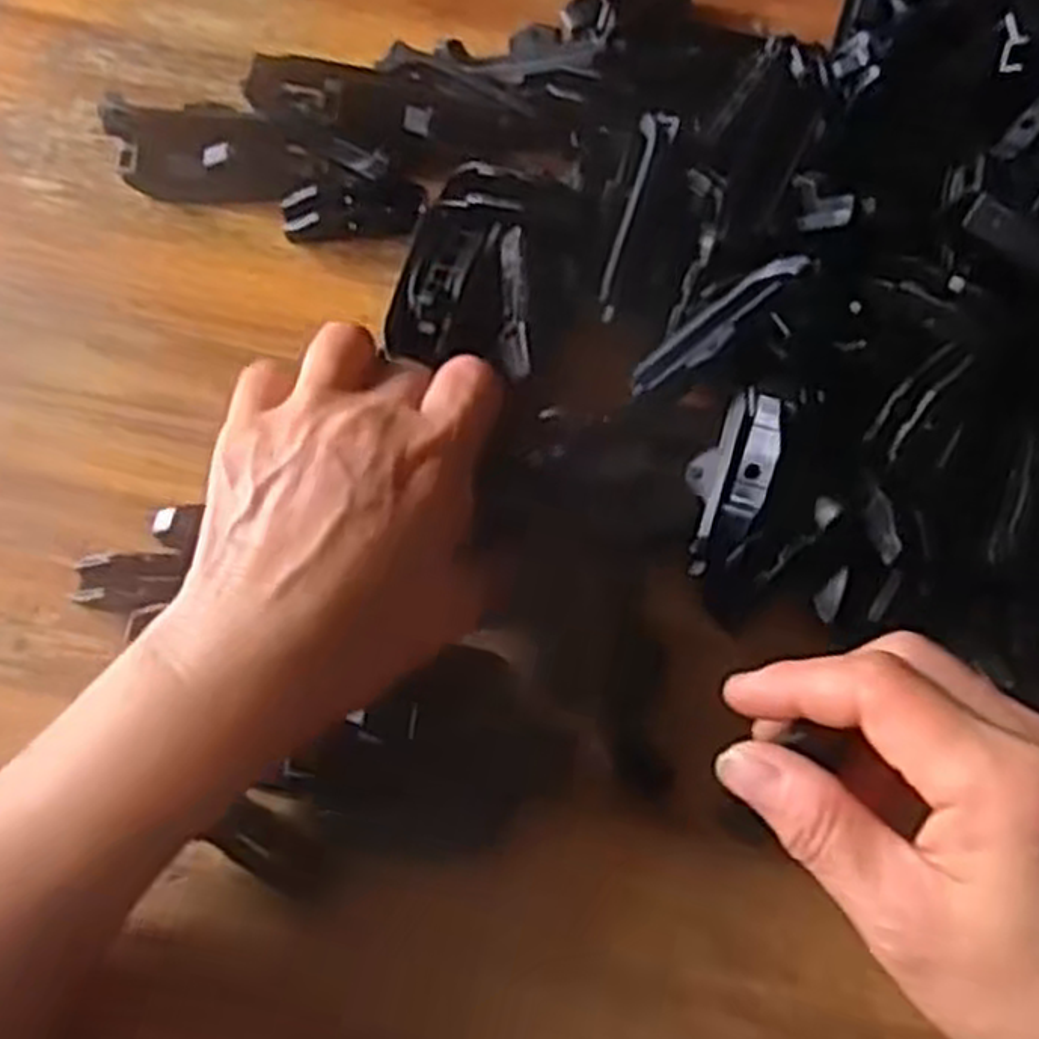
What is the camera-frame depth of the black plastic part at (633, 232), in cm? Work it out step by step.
Opposite edges: (662, 112), (625, 323)
True size across the view ~ 7.3 cm
Size in pixels = sqrt((662 - 625)**2 + (323 - 112)**2) = 214 px
Focal length ~ 1100 px
Distance = focal length * true size / size in pixels = 1100 * 7.3 / 214 = 37.5 cm
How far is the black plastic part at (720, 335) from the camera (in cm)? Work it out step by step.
Opposite edges: (638, 399), (797, 254)
True size across the view ~ 7.0 cm
Size in pixels = sqrt((797 - 638)**2 + (399 - 254)**2) = 215 px
Distance = focal length * true size / size in pixels = 1100 * 7.0 / 215 = 35.8 cm
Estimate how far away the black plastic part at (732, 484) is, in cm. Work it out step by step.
Opposite edges: (758, 391), (697, 578)
True size across the view ~ 6.2 cm
Size in pixels = sqrt((758 - 697)**2 + (578 - 391)**2) = 197 px
Distance = focal length * true size / size in pixels = 1100 * 6.2 / 197 = 34.6 cm
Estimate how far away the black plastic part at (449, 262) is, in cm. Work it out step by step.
Opposite edges: (501, 174), (502, 375)
True size across the view ~ 6.9 cm
Size in pixels = sqrt((502 - 501)**2 + (375 - 174)**2) = 201 px
Distance = focal length * true size / size in pixels = 1100 * 6.9 / 201 = 37.8 cm
